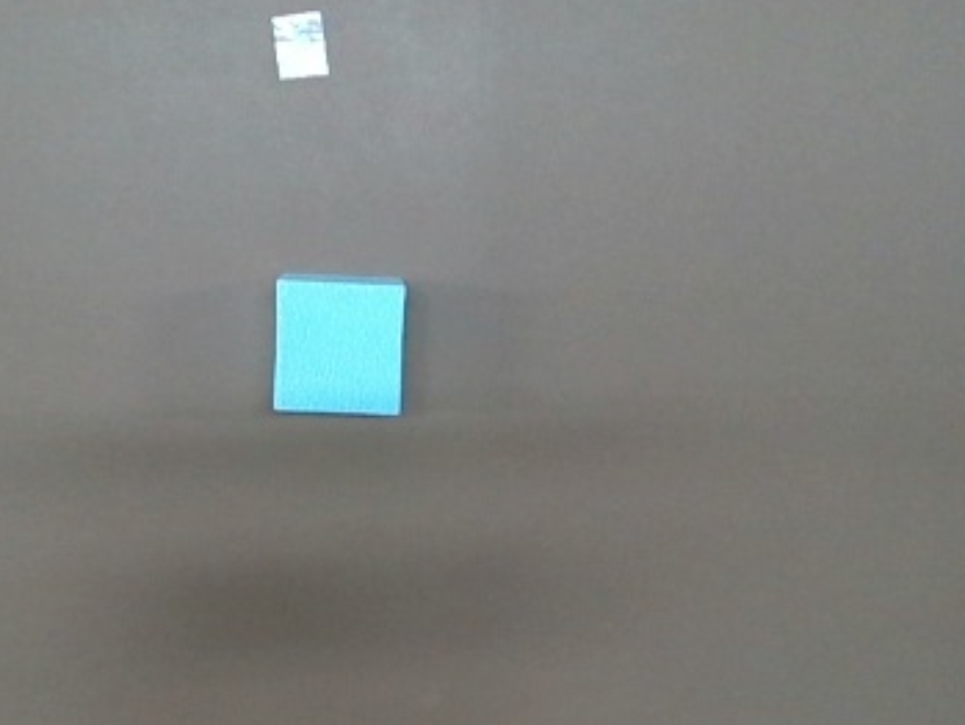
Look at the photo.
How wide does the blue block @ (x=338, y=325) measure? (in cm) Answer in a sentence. Width-wise, the blue block @ (x=338, y=325) comes in at 5.8 cm.
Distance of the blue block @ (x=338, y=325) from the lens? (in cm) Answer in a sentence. The picture puts the blue block @ (x=338, y=325) at a depth of 50.2 cm.
